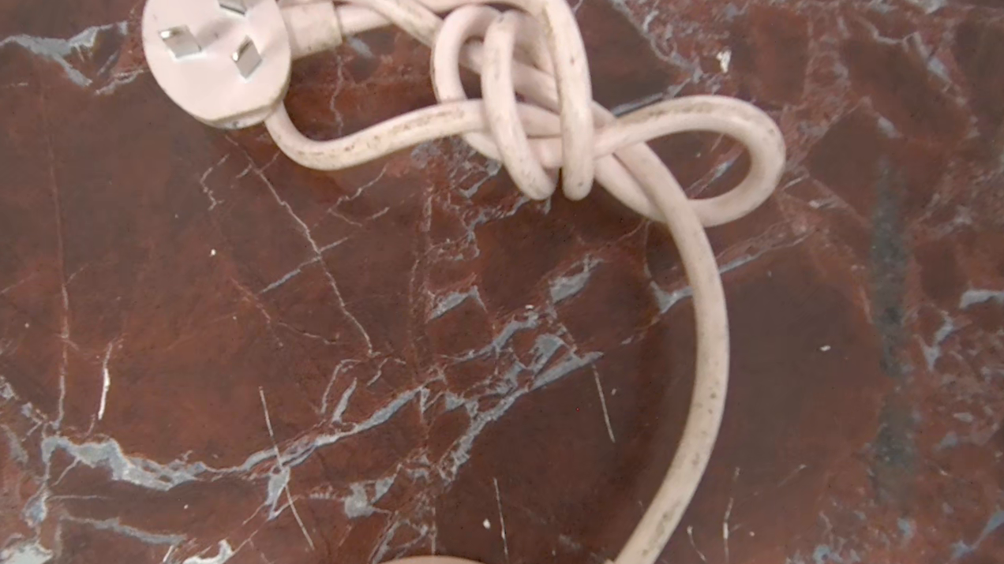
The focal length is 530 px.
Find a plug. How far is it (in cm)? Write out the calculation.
Location: (212, 19)
Edges: (148, 65), (287, 31)
Apparent size = √((287 − 148)² + (65 − 31)²) = 143 px
True size ≈ 3.8 cm
Distance = focal length × true size ÷ apparent size = 530 × 3.8 ÷ 143 = 14.1 cm
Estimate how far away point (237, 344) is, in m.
0.156
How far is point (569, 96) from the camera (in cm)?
12.4
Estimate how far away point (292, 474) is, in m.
0.150
